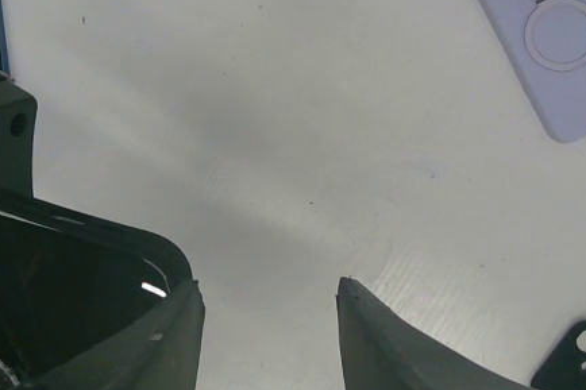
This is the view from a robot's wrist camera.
Quick sanity check: is the phone at pixel 575,66 closer than 500 millimetres to the end effector tips? Return a boolean. true
